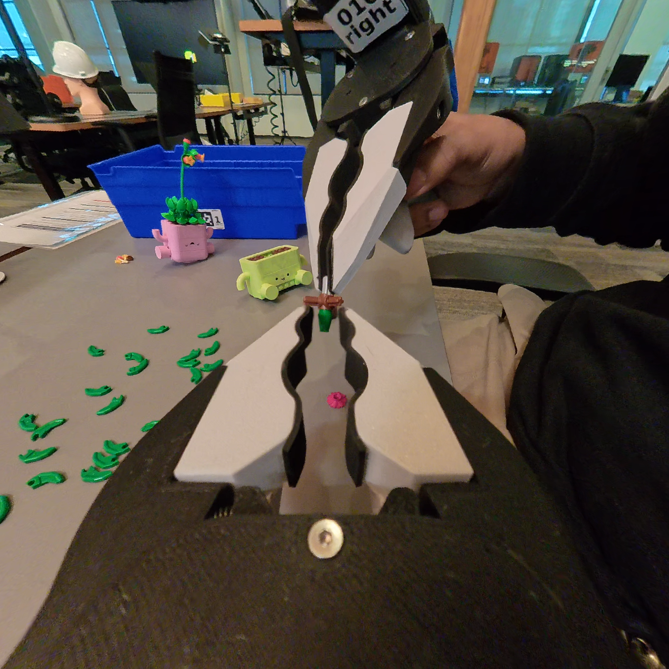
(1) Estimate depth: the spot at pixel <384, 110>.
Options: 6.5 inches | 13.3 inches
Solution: 6.5 inches
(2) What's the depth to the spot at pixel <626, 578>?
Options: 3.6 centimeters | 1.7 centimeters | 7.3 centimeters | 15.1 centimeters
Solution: 15.1 centimeters
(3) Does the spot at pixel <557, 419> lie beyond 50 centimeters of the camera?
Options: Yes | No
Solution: No
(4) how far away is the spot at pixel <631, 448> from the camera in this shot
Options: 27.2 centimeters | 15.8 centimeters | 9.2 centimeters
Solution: 15.8 centimeters
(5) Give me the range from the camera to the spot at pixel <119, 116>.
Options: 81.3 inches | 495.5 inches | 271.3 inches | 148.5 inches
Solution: 81.3 inches
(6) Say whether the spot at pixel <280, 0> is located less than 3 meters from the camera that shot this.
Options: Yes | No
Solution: No
